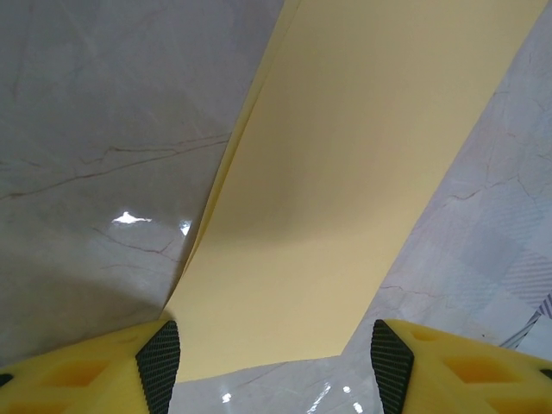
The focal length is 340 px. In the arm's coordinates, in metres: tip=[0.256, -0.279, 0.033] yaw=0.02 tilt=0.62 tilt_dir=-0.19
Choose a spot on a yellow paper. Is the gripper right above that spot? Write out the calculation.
Yellow paper: pixel (376, 90)
Going straight down, the gripper lands at: (243, 299)
Offset right in the picture ≈ 0.044 m
Offset up in the picture ≈ 0.056 m
Picture right, in the arm's axes = (cos(yaw), sin(yaw)) = (cos(0.02), sin(0.02)) = (1.000, 0.020)
Picture up, in the arm's axes = (-sin(yaw), cos(yaw)) = (-0.020, 1.000)
Move = offset right × picture right + offset up × picture up = 0.044 × (1.000, 0.020) + 0.056 × (-0.020, 1.000) = (0.043, 0.057) m
Target = tip + move = (0.256, -0.279) + (0.043, 0.057) = (0.299, -0.222) m
Distance to move = √(0.043² + 0.057²) = 0.071 m
Lined up (within 0.02 m)? 0.071 ≥ 0.02, so no
